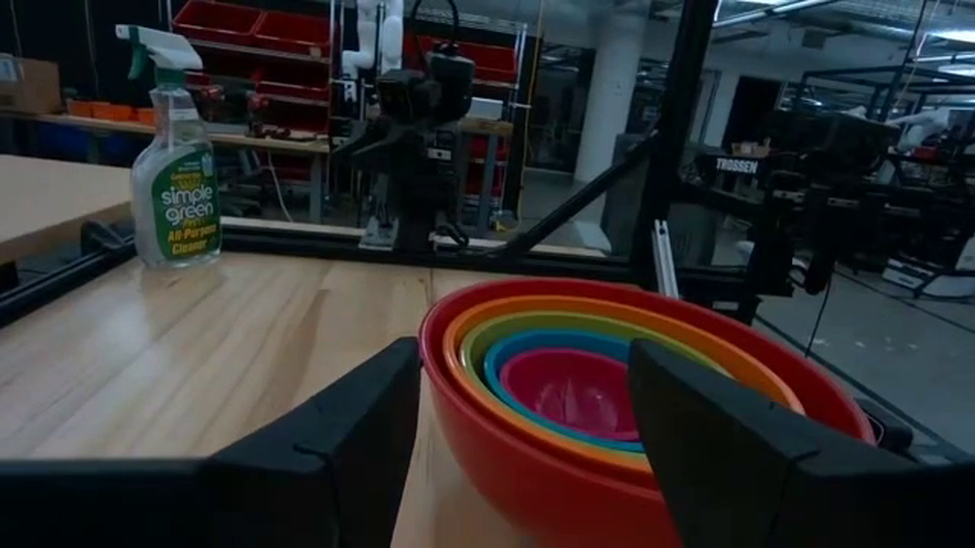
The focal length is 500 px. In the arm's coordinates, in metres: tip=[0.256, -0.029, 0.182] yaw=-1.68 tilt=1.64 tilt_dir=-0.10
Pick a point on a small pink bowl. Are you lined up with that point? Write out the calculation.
Small pink bowl: at (572, 387)
Going straight down, the gripper lands: below the image
Gap right in the image ≈ 0.066 m
Gap up in the image ≈ 0.235 m
Image right, in the arm's axes = (cos(yaw), sin(yaw)) = (cos(-1.68), sin(-1.68)) = (-0.109, -0.994)
Image up, in the arm's axes = (-sin(yaw), cos(yaw)) = (0.994, -0.109)
Move = gap right · image right + gap up · image up = 0.066 · (-0.109, -0.994) + 0.235 · (0.994, -0.109) = (0.226, -0.091) m
Target = tip + move = (0.256, -0.029) + (0.226, -0.091) = (0.482, -0.120) m
Distance to move = √(0.226² + (-0.091)²) = 0.244 m
Lined up (within 0.02 m)? 0.244 ≥ 0.02, so no
